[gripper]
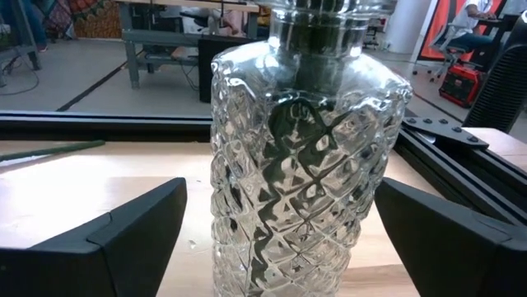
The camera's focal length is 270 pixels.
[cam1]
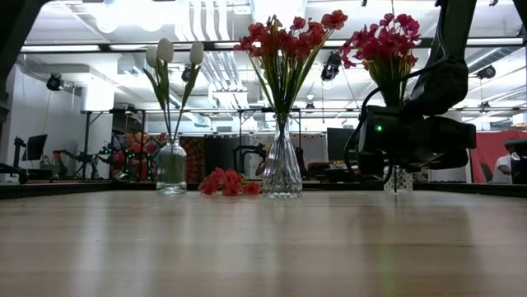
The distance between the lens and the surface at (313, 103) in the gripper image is 2.6 in.
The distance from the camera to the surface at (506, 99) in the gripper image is 33.7 in.
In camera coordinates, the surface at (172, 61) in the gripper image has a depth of 103.0 in.
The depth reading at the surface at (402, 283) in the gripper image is 5.7 in.
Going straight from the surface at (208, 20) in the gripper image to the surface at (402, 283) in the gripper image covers 112.0 in.
